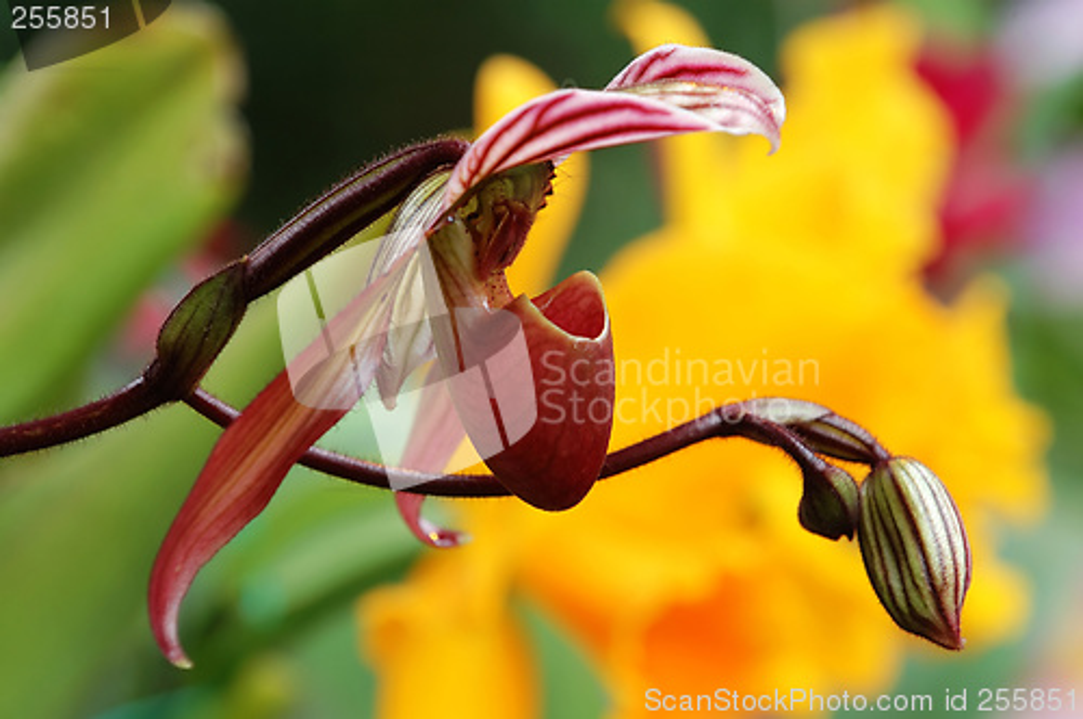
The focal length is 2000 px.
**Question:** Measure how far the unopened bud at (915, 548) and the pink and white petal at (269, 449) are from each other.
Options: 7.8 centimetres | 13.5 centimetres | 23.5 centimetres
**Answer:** 7.8 centimetres

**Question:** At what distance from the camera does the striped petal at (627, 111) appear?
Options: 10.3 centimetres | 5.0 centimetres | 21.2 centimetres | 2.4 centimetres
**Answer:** 21.2 centimetres

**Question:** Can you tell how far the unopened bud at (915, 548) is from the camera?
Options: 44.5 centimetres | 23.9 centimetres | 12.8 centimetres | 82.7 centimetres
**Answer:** 23.9 centimetres

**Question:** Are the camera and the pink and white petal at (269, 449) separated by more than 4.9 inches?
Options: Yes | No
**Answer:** Yes

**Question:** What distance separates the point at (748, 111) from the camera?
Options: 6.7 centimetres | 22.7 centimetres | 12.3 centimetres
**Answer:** 22.7 centimetres

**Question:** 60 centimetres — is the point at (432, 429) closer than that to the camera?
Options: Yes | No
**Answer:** Yes

